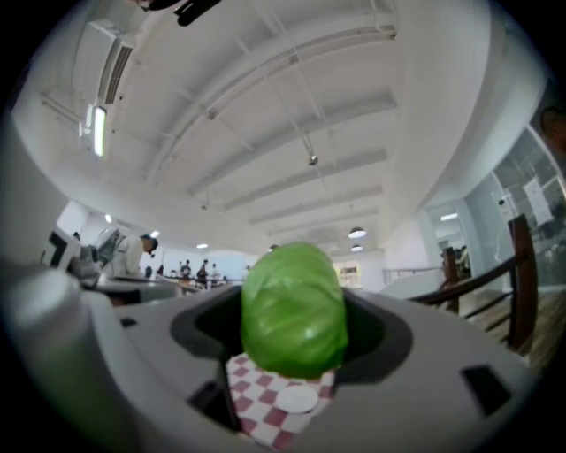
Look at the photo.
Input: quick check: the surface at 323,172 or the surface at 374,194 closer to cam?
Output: The surface at 323,172
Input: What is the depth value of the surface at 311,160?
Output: 1.96 m
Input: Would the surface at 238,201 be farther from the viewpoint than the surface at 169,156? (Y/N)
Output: Y
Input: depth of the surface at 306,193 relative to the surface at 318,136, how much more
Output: 1.86 m
